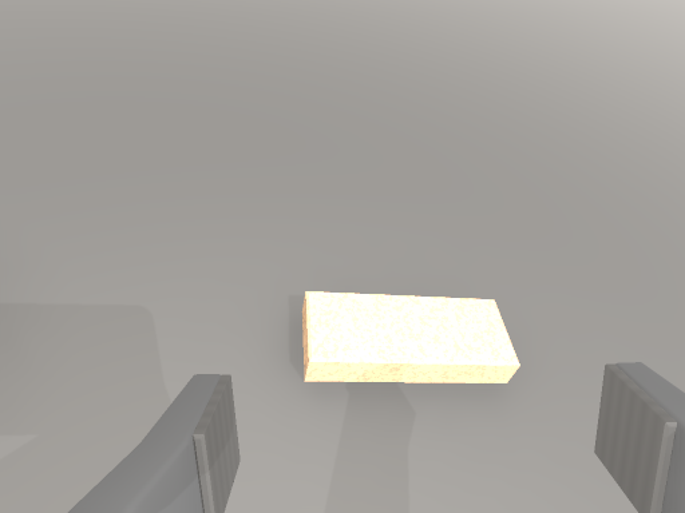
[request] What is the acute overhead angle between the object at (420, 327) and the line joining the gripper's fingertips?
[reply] about 5 deg
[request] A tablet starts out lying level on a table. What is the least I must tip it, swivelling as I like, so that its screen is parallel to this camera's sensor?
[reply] about 46 deg
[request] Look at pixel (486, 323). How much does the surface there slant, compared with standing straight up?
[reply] about 90 deg
